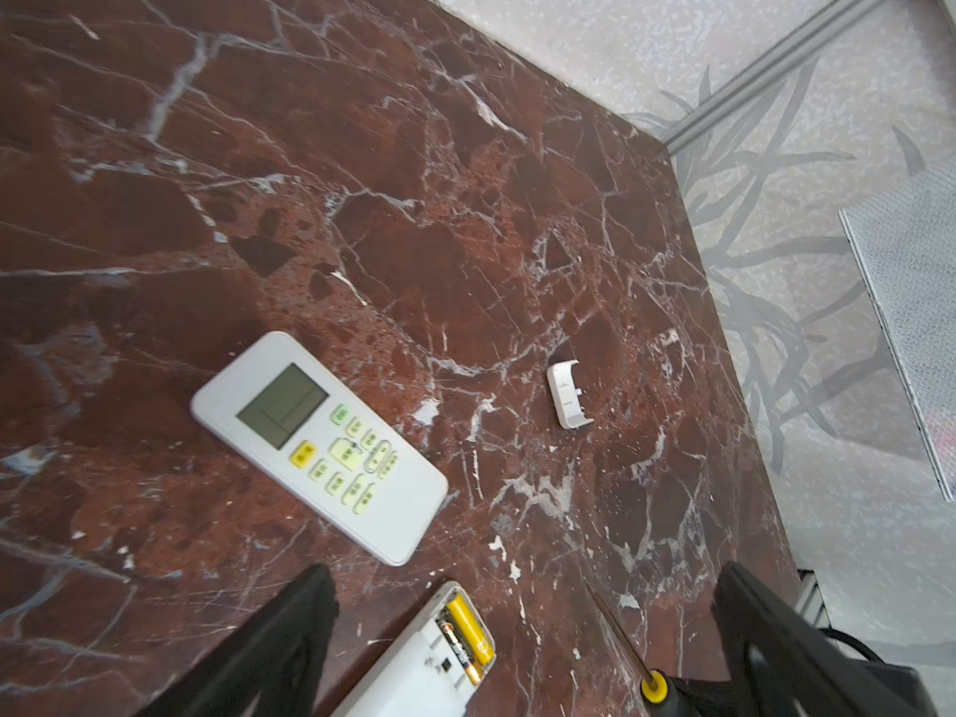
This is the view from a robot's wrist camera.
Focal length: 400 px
### Find: distance between gripper tips and the yellow battery. Answer in a sentence.
The yellow battery sits 7.0 in from the gripper's fingertips.

### What is the projected distance from the fingertips to the white remote control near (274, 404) along the approach direction? Answer in a sentence.
The forward distance from the fingertips along the tool axis to the white remote control is 4.4 in.

### The white remote control: left or right of the hand? Answer in a sentence.
Relative to the gripper, the white remote control is on the left.

